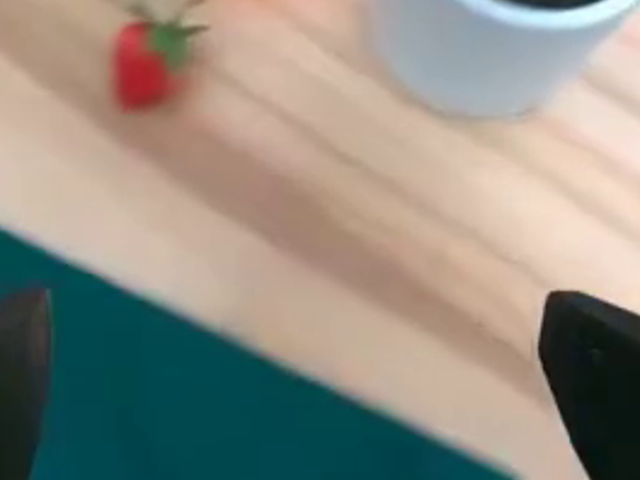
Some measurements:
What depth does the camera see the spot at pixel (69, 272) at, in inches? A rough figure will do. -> 12 inches
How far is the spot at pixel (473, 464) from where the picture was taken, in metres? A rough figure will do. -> 0.30 metres
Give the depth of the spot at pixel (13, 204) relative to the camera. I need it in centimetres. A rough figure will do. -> 30 centimetres
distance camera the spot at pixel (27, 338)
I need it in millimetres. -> 90 millimetres
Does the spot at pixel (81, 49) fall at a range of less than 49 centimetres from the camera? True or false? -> true
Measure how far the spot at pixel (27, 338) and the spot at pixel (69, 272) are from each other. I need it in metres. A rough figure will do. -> 0.22 metres
